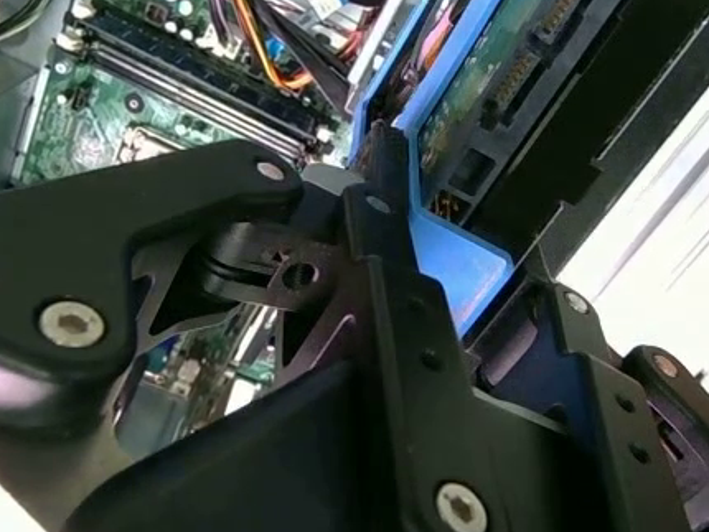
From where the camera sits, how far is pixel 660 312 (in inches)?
18.27

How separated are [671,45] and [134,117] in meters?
0.339

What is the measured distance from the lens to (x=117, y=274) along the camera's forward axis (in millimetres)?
77

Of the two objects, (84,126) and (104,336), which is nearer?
(104,336)

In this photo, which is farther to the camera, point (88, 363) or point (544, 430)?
point (544, 430)

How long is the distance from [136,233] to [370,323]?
0.032 meters

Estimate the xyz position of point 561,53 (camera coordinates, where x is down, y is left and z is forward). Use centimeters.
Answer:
(-4.0, -3.9, 11.8)

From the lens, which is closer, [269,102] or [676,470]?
[676,470]

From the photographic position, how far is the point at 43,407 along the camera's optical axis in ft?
0.218

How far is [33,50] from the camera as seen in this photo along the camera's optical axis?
1.264 ft

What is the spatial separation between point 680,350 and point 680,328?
0.021 metres

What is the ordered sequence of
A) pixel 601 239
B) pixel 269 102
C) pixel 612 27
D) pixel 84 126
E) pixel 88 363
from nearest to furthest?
pixel 88 363 → pixel 612 27 → pixel 269 102 → pixel 84 126 → pixel 601 239

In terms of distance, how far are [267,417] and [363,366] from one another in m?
0.015

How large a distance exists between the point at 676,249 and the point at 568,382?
0.386m

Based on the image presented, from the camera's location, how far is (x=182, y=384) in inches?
18.30

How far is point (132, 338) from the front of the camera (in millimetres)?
72

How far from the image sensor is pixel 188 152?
0.103 meters

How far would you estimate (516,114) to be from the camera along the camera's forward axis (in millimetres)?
125

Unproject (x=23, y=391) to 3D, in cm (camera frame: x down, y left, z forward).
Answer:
(1.2, 3.2, 6.5)

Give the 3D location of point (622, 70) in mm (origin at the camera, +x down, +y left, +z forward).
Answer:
(-37, -50, 117)

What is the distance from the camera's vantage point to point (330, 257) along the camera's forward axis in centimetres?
10.8

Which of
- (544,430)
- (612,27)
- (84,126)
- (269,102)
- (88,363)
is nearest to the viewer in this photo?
(88,363)
